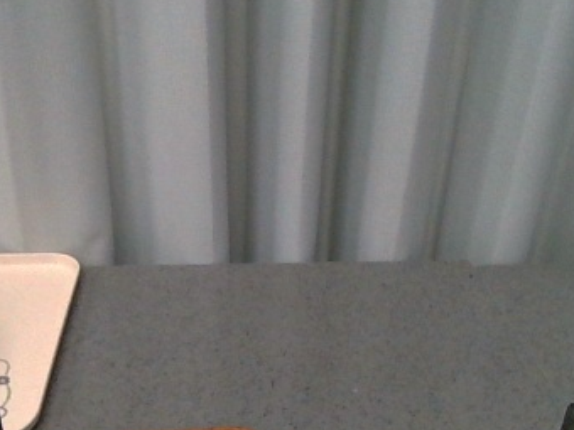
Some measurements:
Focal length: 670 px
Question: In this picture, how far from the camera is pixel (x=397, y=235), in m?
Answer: 0.728 metres

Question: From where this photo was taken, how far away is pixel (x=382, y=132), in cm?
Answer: 68.6 centimetres

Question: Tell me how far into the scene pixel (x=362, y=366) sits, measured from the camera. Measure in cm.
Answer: 56.4 centimetres

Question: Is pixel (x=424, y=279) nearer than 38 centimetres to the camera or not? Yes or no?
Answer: no

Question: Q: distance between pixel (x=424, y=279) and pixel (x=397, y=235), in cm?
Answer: 5.5 centimetres

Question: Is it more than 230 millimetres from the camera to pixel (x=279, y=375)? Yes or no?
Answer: yes

